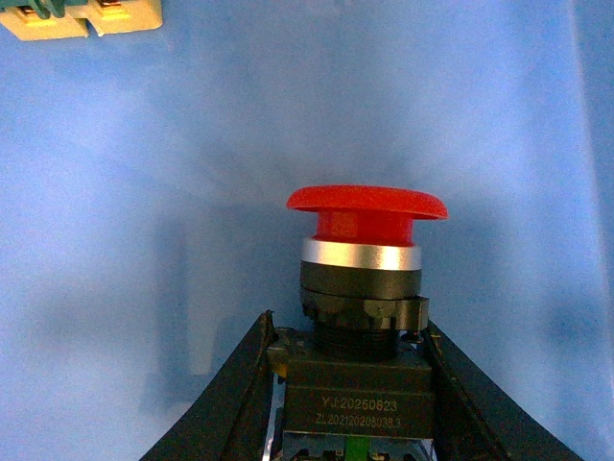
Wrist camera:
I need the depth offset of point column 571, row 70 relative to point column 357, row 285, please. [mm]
39
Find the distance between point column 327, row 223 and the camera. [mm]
87
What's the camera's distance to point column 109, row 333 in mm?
112
